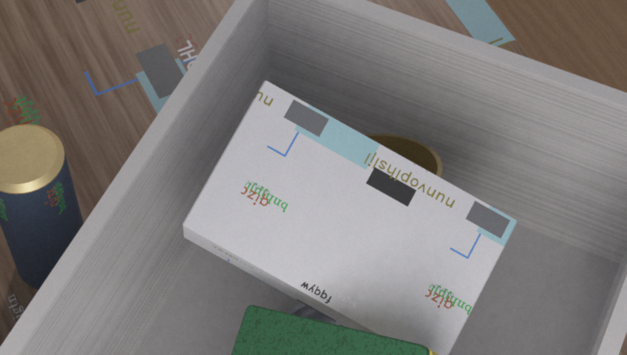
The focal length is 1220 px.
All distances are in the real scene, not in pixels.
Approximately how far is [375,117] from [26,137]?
24.6cm

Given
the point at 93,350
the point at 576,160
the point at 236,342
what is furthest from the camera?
the point at 576,160

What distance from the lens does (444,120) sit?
837 millimetres

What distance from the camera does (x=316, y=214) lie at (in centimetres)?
68.3

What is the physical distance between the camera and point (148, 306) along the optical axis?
0.822m

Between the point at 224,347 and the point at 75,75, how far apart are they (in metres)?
0.272

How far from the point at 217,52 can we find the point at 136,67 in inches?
8.89

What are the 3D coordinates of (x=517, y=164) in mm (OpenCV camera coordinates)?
(140, -9, 839)

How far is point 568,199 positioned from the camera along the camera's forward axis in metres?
0.844

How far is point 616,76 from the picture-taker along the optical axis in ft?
6.582

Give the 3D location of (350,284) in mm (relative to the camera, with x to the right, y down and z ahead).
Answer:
(21, 60, 679)

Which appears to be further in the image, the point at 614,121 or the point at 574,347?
the point at 574,347

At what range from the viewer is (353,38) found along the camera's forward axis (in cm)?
81.1

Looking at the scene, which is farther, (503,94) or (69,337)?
(503,94)

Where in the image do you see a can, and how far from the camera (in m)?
(36, 200), 0.762 m

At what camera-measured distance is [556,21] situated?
207.1cm

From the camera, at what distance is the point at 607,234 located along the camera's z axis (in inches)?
33.67

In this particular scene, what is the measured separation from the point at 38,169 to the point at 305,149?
18.1cm
